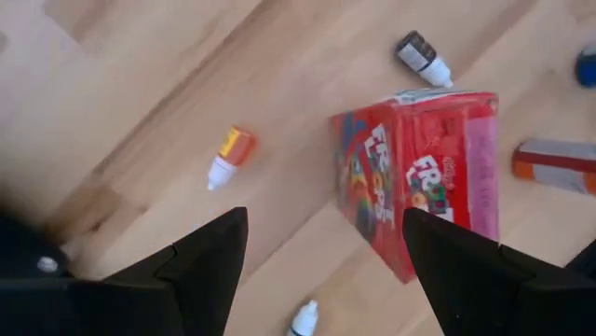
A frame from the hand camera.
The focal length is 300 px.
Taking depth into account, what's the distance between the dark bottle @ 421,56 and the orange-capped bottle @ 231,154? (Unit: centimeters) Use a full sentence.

Taking depth into account, the dark bottle @ 421,56 and the orange-capped bottle @ 231,154 are 14.8 cm apart.

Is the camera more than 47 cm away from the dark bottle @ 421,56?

No

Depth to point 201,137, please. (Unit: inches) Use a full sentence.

The camera sees point 201,137 at a depth of 8.6 in.

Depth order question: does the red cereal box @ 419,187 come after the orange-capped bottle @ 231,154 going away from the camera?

No

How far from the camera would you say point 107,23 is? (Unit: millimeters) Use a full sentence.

Point 107,23 appears at a camera distance of 197 mm.

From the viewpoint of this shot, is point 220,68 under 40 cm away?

Yes

